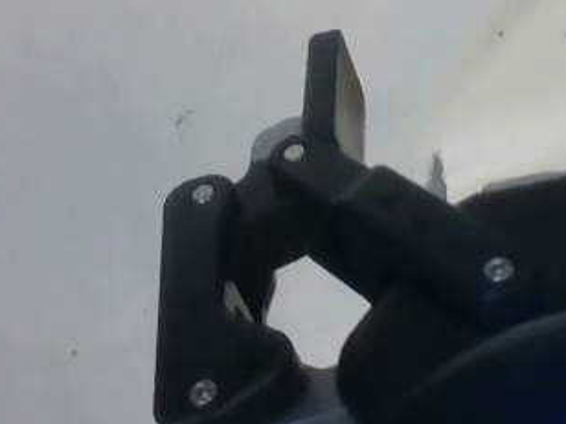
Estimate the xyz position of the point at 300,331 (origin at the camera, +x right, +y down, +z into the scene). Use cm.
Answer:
(1.2, 8.2, 77.0)

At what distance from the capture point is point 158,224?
71.2cm

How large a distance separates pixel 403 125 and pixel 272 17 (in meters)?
0.105

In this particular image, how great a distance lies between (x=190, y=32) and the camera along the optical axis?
617 mm

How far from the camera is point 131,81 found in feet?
2.100

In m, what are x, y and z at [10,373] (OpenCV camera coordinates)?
(-0.187, 0.111, 0.806)

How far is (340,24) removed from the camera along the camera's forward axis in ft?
2.004

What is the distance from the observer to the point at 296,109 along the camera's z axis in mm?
651

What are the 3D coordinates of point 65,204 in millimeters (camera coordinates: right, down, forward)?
(-132, -5, 702)

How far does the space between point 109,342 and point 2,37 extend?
247 millimetres

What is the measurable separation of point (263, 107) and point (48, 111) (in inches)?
4.80

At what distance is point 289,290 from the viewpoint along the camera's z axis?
29.28 inches

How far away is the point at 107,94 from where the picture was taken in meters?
0.646

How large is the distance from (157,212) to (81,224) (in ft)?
0.157

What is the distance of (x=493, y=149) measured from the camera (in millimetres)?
667

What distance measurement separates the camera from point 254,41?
0.620 m
